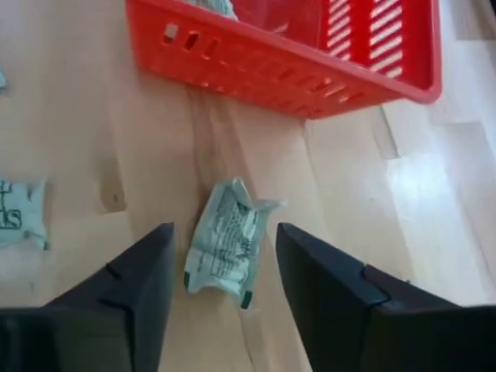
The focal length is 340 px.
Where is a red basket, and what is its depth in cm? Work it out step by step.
Location: (276, 68)
Endpoints: (135, 59), (440, 59)
Size in the image = 440 − 135 = 305 px
Physical size ≈ 11.0 cm
Depth = focal length × physical size / size in the image = 340 × 11.0 / 305 = 12.3 cm
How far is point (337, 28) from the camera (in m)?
0.165
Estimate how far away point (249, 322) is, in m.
0.134
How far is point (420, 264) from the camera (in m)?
0.167
